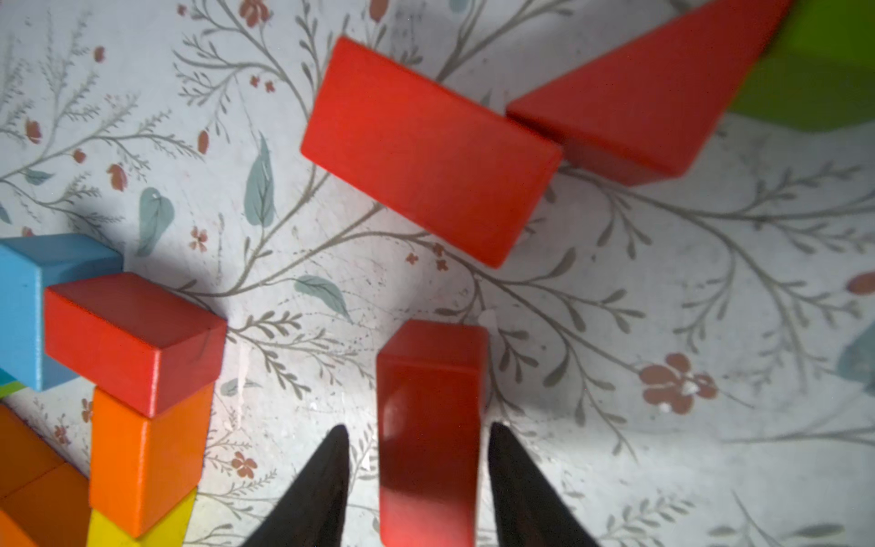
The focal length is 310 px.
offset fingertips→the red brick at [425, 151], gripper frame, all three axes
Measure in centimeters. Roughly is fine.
0 to the left, 8 up and 2 forward
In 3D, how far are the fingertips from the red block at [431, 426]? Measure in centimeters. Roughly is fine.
2
